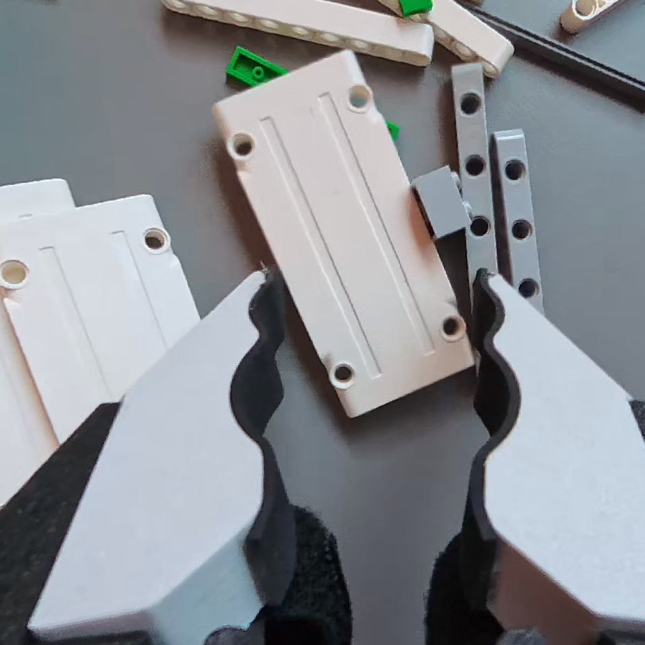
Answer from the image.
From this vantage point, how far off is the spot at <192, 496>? 78 millimeters
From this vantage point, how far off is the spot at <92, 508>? 78 millimeters
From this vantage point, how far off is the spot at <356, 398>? 149 millimeters
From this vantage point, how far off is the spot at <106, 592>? 67 millimeters
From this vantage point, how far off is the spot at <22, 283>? 140 millimeters
